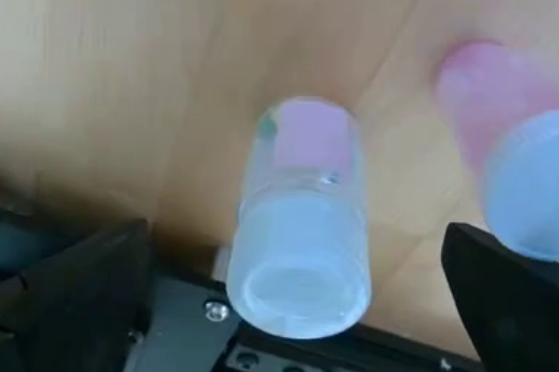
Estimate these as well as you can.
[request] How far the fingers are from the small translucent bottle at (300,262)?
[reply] 0.014 m
